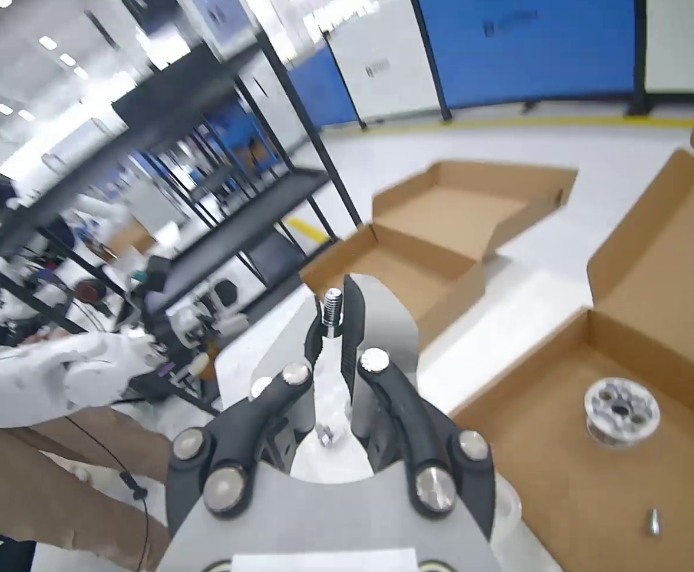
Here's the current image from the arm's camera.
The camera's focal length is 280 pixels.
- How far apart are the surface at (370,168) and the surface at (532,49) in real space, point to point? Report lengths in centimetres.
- 133.4 centimetres
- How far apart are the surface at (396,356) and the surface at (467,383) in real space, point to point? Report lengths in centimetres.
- 34.3 centimetres
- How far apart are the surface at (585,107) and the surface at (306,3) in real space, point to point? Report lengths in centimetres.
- 315.2 centimetres
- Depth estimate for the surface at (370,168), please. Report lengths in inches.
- 96.0 inches
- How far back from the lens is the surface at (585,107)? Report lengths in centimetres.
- 162.7 centimetres
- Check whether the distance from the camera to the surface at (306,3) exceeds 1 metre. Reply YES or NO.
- YES
